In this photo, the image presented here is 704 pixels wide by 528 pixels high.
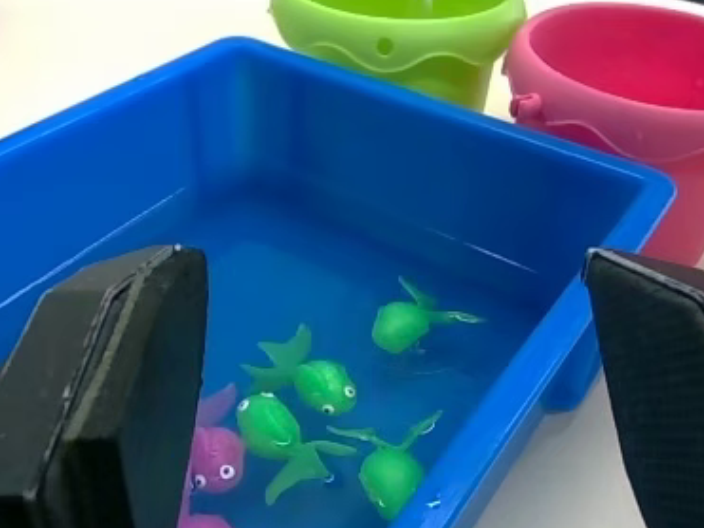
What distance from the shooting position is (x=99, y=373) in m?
0.061

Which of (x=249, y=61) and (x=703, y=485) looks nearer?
(x=703, y=485)

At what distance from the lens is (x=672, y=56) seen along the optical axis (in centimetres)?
34.2

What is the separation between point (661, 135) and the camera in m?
0.259

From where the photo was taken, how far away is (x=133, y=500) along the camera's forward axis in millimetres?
60

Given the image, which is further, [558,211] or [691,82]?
[691,82]

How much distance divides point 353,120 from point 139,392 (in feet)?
0.800

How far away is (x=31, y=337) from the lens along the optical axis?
0.213ft

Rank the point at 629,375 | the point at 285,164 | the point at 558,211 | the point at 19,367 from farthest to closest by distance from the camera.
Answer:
the point at 285,164
the point at 558,211
the point at 629,375
the point at 19,367

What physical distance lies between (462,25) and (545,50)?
41 millimetres

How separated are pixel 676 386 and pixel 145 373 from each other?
50mm

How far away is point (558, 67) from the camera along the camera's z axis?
330 millimetres

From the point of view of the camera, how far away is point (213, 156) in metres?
0.322

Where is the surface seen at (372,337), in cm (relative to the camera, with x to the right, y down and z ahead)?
(0.7, 2.7, 27.9)

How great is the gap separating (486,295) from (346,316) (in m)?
0.056

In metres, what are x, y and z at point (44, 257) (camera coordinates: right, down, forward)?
(-0.112, -0.002, 0.272)

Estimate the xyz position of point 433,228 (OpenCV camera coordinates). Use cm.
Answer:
(3.1, -1.3, 28.5)

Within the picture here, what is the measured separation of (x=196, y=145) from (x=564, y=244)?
0.508 feet

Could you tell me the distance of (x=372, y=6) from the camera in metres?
0.386

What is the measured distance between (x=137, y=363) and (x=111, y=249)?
0.244m

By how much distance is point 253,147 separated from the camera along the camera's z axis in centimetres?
32.7

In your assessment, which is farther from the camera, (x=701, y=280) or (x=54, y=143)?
(x=54, y=143)

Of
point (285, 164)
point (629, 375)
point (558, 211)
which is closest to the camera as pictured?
point (629, 375)
